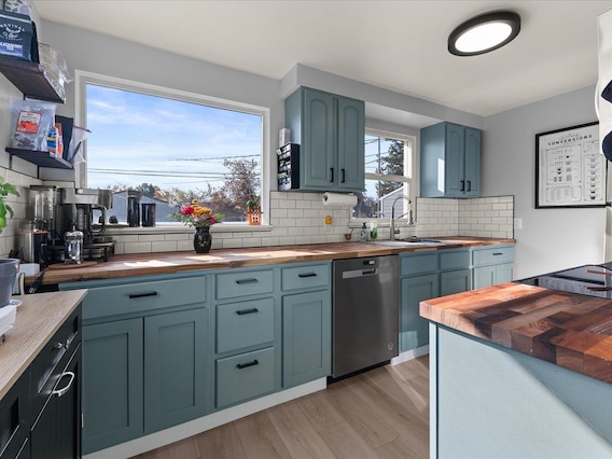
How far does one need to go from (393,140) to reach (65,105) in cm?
303

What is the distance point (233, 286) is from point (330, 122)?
1.61 meters

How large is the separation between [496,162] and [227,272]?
134 inches

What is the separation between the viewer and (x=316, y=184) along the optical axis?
2.50 metres

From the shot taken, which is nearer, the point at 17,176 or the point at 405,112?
the point at 17,176

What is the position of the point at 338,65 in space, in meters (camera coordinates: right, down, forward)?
(0.27, -1.33, 2.44)

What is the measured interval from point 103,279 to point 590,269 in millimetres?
2269

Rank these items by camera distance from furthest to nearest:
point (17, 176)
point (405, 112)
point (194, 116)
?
point (405, 112) → point (194, 116) → point (17, 176)

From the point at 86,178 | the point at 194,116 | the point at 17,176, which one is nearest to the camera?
the point at 17,176

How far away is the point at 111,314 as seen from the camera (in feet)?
4.73

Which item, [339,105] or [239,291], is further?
[339,105]

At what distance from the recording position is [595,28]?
1.99 m

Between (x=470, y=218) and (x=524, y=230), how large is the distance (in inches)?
25.0

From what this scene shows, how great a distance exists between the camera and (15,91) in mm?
1543

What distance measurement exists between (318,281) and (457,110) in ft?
8.99

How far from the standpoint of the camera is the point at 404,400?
202 centimetres

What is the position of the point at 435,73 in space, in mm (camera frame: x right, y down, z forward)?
(1118, -1342, 2597)

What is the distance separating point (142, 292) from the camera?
4.97 feet

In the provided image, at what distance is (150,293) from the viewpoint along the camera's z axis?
1529 mm

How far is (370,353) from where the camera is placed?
7.61ft

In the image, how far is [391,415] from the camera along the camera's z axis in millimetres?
1872

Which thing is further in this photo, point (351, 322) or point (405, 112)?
point (405, 112)

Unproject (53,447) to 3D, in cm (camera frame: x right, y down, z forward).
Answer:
(-77, 67, 91)
